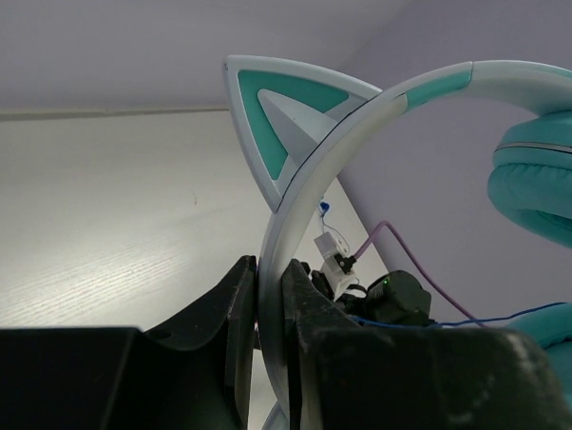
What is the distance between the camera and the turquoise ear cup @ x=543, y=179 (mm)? Around 130 mm
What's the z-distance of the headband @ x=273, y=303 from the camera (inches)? Around 5 in
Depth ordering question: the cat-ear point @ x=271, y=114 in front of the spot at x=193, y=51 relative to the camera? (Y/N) Y
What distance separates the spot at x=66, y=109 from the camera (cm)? Around 59 cm
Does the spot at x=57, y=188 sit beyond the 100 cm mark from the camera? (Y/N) N
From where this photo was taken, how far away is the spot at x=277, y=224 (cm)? Around 12 cm
